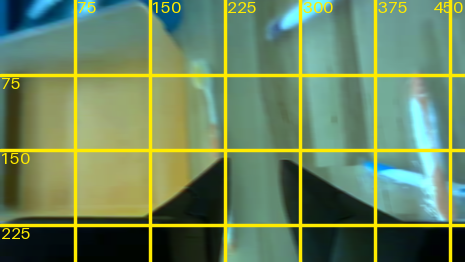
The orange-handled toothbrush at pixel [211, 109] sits 14.3cm from the gripper's fingertips.
